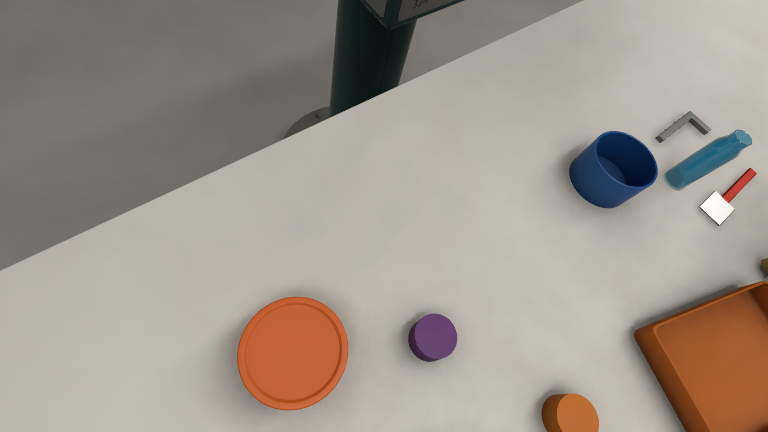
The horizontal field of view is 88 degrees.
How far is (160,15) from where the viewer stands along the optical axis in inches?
60.48

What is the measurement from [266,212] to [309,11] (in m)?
1.557

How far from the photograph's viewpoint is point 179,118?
135.6 cm

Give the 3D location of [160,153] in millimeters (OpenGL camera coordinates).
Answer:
(-726, 203, -1289)

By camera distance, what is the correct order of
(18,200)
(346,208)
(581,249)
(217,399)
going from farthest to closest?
(18,200)
(581,249)
(346,208)
(217,399)

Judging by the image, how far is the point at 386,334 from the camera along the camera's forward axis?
1.243 ft

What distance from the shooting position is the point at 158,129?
132.5cm

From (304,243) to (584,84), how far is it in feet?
1.546

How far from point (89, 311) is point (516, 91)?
54.9 centimetres

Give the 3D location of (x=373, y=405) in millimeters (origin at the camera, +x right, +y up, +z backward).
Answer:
(-9, -167, -351)

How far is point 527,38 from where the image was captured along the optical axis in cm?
60.5

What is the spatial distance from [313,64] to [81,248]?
1356mm

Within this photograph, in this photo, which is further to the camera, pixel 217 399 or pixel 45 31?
pixel 45 31

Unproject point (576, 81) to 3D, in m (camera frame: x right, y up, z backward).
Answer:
(0.283, 0.198, -0.583)

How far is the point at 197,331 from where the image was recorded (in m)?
0.351

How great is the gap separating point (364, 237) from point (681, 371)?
35.7cm

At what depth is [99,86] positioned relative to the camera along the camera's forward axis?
4.446ft

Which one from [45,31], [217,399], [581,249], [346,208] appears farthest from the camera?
[45,31]

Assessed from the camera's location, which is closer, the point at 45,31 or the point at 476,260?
the point at 476,260

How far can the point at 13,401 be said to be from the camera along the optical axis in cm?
30.7

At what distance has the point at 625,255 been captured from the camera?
1.529 feet

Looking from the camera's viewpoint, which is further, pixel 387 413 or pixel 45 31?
pixel 45 31

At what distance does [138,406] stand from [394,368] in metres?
0.213
